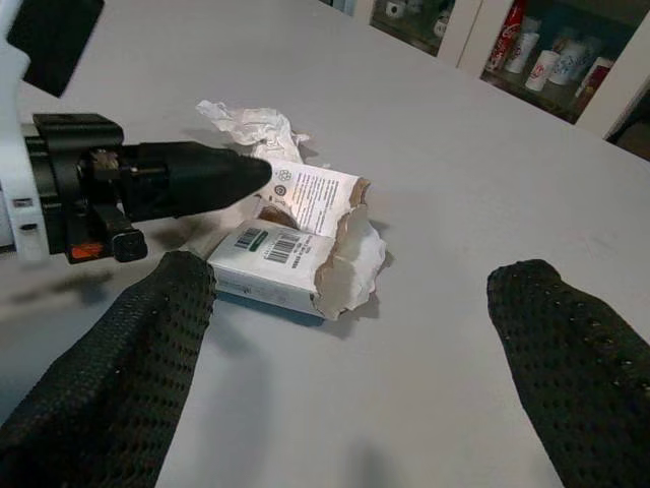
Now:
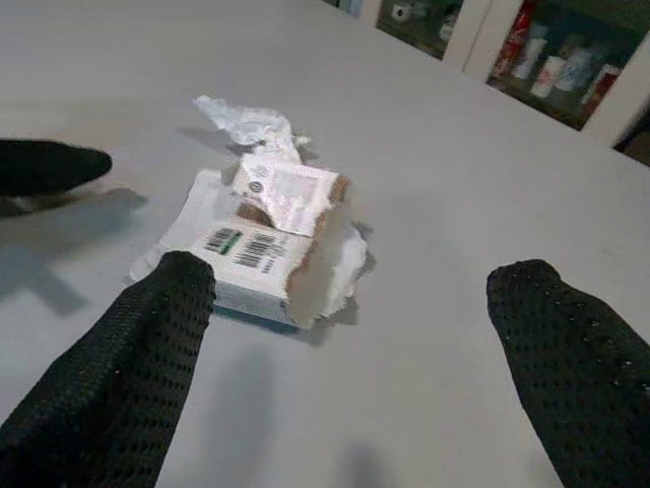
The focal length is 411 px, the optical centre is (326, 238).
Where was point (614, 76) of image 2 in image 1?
[607, 69]
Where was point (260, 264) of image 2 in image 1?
[289, 260]
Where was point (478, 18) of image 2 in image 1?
[472, 14]
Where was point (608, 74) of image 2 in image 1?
[601, 67]
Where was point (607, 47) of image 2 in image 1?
[599, 40]
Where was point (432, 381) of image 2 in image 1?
[451, 368]
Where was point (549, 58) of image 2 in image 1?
[543, 52]
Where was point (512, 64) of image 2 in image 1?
[506, 58]
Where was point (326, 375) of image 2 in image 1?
[353, 365]
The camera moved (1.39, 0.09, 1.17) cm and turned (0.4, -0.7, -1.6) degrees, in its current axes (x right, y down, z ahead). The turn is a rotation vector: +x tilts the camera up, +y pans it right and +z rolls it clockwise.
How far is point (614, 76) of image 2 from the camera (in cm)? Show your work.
Same point in image 1: (607, 69)
Lens distortion: small
Without the rotation = (607, 69) rotated by (-0.4, 0.7, 1.6) degrees = (618, 79)
Shift in x = 618 − 614 = 4 px, too small to triangulate
Depth ≈ 85.8 cm
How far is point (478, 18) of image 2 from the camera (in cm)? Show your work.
Same point in image 1: (472, 14)
Lens distortion: small
Without the rotation = (472, 14) rotated by (-0.4, 0.7, 1.6) degrees = (483, 21)
Shift in x = 483 − 478 = 5 px, too small to triangulate
Depth ≈ 93.1 cm
